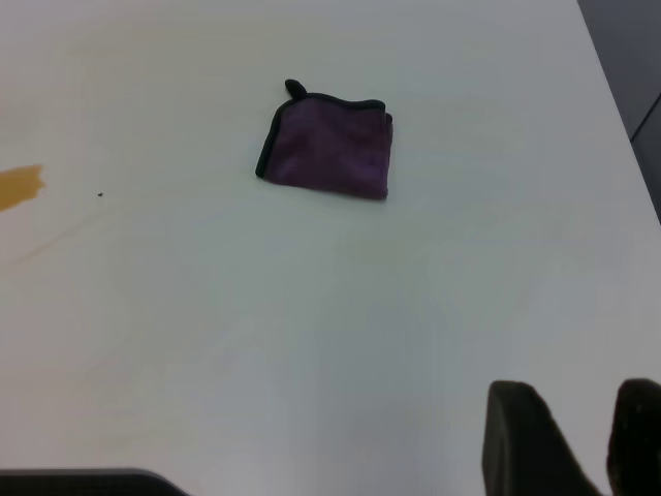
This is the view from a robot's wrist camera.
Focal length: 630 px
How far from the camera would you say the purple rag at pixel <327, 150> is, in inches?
around 23.2 in
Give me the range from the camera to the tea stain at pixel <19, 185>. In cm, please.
around 57.5 cm
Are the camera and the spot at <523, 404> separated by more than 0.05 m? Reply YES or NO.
YES
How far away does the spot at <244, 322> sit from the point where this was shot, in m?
around 0.517 m
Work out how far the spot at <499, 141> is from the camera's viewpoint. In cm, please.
around 63.4 cm
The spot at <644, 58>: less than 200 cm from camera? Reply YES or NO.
YES
